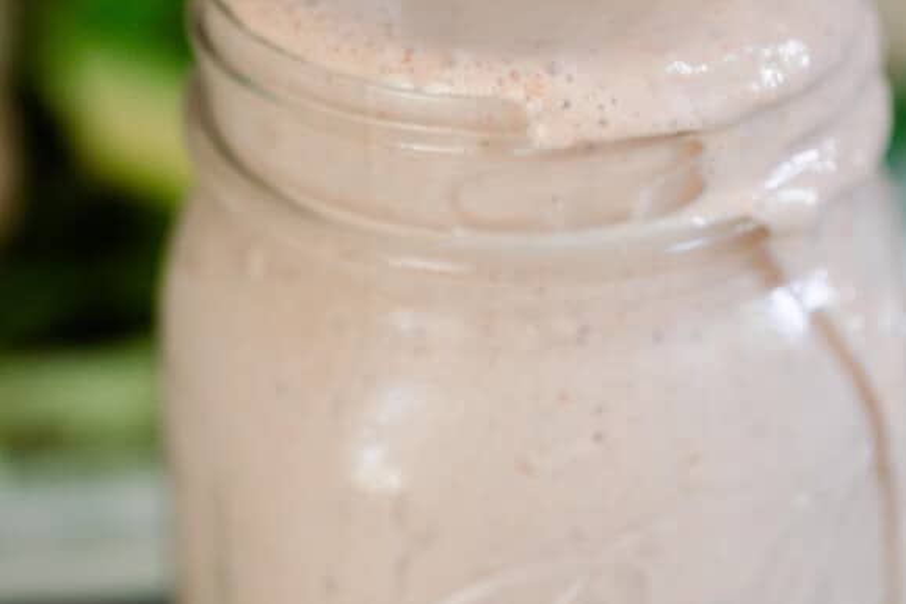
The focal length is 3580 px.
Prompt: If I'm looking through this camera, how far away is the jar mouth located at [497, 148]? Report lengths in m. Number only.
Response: 0.34

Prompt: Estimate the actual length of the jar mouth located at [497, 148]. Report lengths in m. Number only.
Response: 0.07

